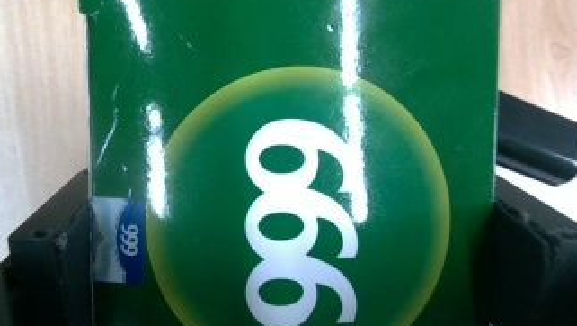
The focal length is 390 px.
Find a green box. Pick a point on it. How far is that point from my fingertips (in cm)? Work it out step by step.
Where the fingertips would meet: at (280, 182), depth ≈ 11.2 cm
Green box: at (293, 92), depth ≈ 7.2 cm
Forward = object depth - fingertip depth = 7.2 - 11.2 = -4.0 cm
Right of the fingertips ≈ -0.1 cm
Down from the fingertips ≈ -1.9 cm
Total distance = sqrt(forward^2 + right^2 + down^2) = sqrt((-4.0)^2 + (-0.1)^2 + (-1.9)^2) = 4.4 cm
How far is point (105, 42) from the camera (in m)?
0.071
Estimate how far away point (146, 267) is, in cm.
7.5
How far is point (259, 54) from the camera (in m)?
0.071
